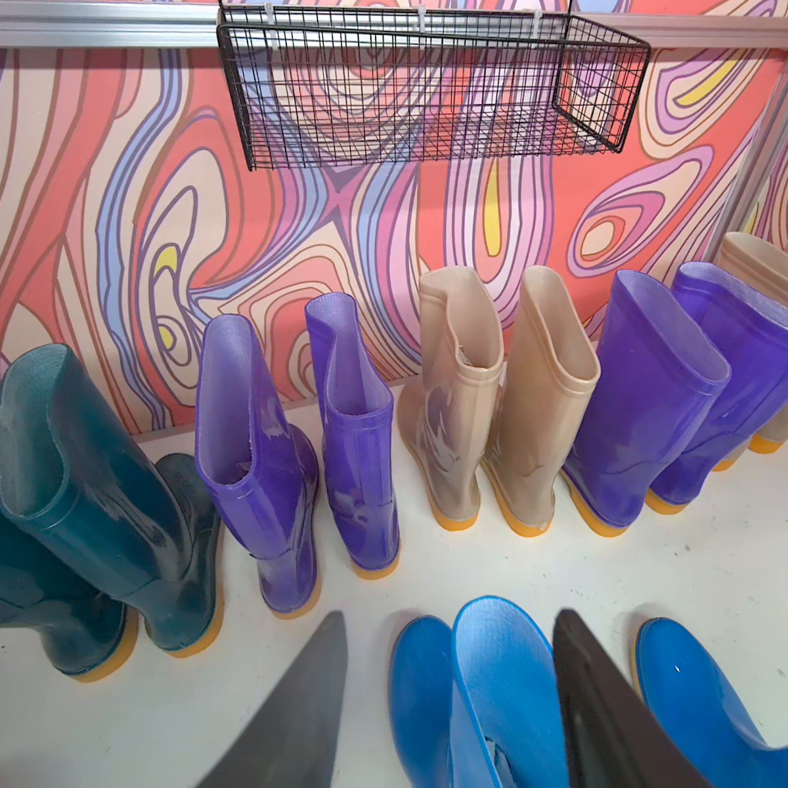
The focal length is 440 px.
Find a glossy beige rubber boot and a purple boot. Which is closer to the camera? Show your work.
Glossy beige rubber boot: at (444, 408), depth ≈ 41.7 cm
Purple boot: at (257, 458), depth ≈ 28.6 cm
Depths: 28.6 < 41.7
Answer: purple boot
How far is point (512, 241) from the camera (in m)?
0.70
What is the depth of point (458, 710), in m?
0.21
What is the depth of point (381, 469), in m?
0.35
